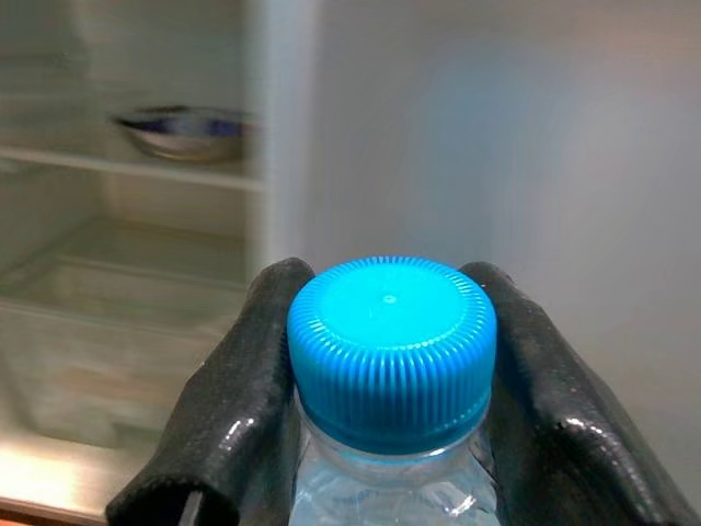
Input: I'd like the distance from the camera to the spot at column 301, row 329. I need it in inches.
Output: Approximately 2.6 inches
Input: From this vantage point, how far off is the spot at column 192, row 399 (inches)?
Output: Approximately 2.3 inches
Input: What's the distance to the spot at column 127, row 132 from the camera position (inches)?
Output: Approximately 16.9 inches
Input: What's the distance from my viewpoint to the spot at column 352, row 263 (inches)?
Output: Approximately 3.2 inches
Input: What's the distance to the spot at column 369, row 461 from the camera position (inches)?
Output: Approximately 2.5 inches
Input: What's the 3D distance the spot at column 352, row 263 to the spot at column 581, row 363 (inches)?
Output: Approximately 1.6 inches
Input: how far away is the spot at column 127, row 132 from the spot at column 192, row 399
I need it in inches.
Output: Approximately 17.4 inches
